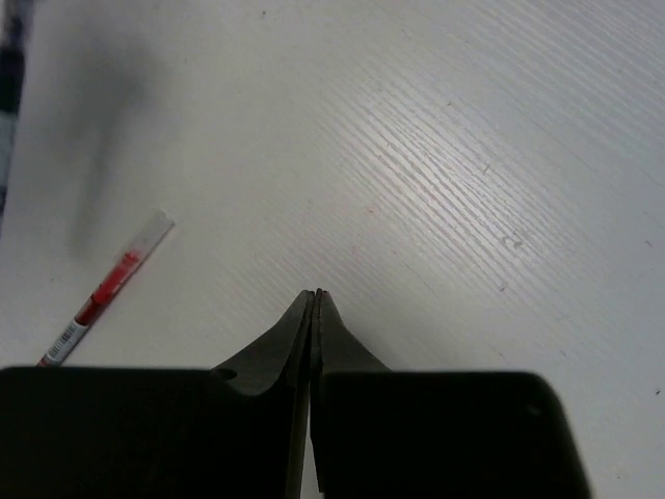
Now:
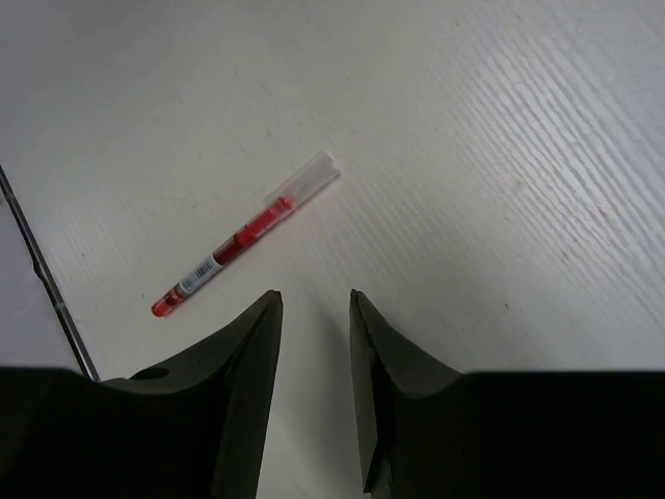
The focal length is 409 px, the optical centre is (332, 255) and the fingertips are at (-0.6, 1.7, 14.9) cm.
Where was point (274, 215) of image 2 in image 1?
[125, 270]
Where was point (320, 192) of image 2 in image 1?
[161, 242]
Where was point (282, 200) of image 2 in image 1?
[128, 255]
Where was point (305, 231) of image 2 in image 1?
[155, 277]
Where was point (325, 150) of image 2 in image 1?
[158, 206]
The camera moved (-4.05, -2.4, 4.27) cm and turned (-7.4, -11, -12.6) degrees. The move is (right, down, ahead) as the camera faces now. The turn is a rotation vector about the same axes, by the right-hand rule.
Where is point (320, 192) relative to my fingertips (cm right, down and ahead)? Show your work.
Same point in image 1: (161, 242)
Lens distortion: small
With the camera's turn undone = (161, 242) rotated by (7.4, 11, 12.6) degrees = (257, 164)
Shift in x = 257 - 320 = -63 px
Pixels from centre = 257 - 332 = -75 px
Depth = (focal length * move right - pixels from centre * move ahead) / shift = (409 * (-4.05) - (-75) * 4.27) / (-63) = (-1656.45 - (-320.25)) / (-63) = -1336.2 / (-63) = 21.2 cm
Right of the camera = (x - centre x) * depth / focal length = (320 - 332) * 21.2 / 409 = -0.6 cm
Down from the camera = (y - centre y) * depth / focal length = (192 - 255) * 21.2 / 409 = -3.3 cm
From the fingertips = (right, down, depth) - fingertips = (-0.6, -3.3, 21.2) - (-0.6, 1.7, 14.9) = (0.0, -5.0, 6.3) cm
If I closed now, would that point be between the fingertips? no
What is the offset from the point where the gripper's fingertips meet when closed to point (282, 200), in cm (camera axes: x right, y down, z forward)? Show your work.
Same point in image 1: (128, 255)
Lens distortion: small
With the camera's turn undone = (128, 255) rotated by (7.4, 11, 12.6) degrees = (226, 170)
Shift in x = 226 - 282 = -56 px
Pixels from centre = 226 - 332 = -106 px
Depth = (focal length * move right - pixels from centre * move ahead) / shift = (409 * (-4.05) - (-106) * 4.27) / (-56) = (-1656.45 - (-452.62)) / (-56) = -1203.83 / (-56) = 21.5 cm
Right of the camera = (x - centre x) * depth / focal length = (282 - 332) * 21.5 / 409 = -2.6 cm
Down from the camera = (y - centre y) * depth / focal length = (200 - 255) * 21.5 / 409 = -2.9 cm
From the fingertips = (right, down, depth) - fingertips = (-2.6, -2.9, 21.5) - (-0.6, 1.7, 14.9) = (-2.0, -4.6, 6.6) cm
If I closed now, would that point be between the fingertips? no
